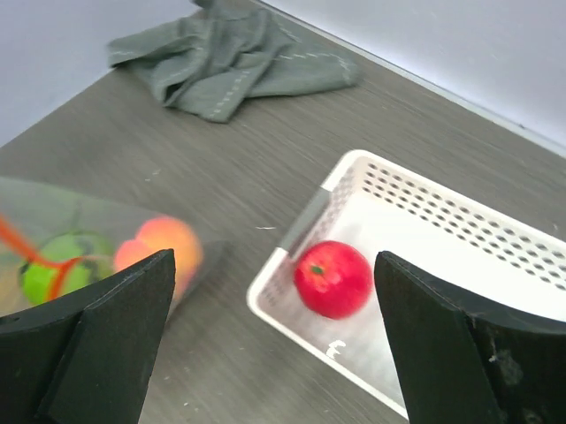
**Can you estimate how far the green fruit seen at (72, 245) is from the red fruit seen at (332, 273)? Round it.**
24 cm

**What does the red fruit seen at (332, 273) measure across? Round it.**
8 cm

